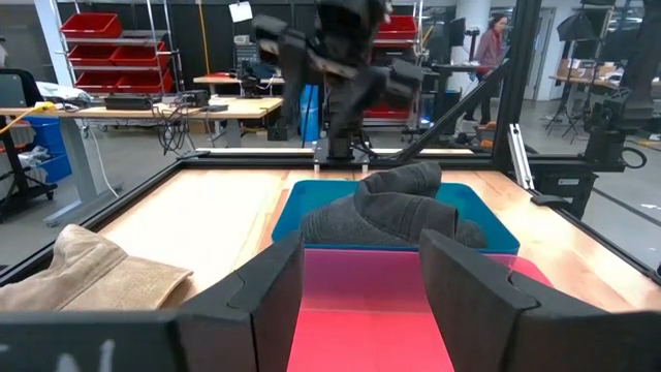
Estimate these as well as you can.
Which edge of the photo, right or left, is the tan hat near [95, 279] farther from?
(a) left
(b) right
(b)
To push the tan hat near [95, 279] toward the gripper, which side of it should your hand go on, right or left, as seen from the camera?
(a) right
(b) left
(b)
